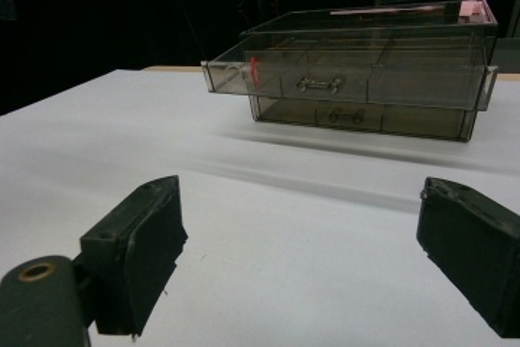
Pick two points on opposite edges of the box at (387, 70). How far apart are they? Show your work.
True span ≈ 22.6 cm
Opposite edges: (202, 70), (496, 70)
Span in pixels = 496 − 202 = 294 px
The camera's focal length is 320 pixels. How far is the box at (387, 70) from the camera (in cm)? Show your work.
Distance from the camera = focal length × true span ÷ span in pixels = 320 × 22.6 ÷ 294 = 24.6 cm
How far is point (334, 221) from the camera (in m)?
0.232
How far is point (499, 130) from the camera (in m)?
0.307
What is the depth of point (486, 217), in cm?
7.4
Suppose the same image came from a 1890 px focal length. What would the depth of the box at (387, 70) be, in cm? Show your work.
Distance from the camera = focal length × true span ÷ span in pixels = 1890 × 22.6 ÷ 294 = 145.3 cm
